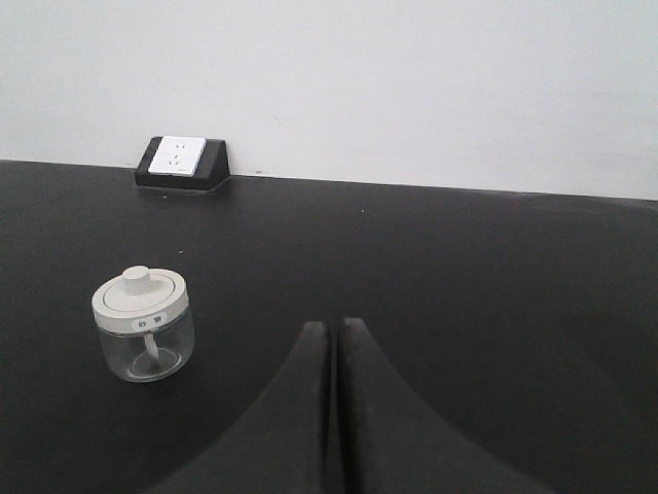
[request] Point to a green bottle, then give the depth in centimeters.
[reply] Green bottle not found
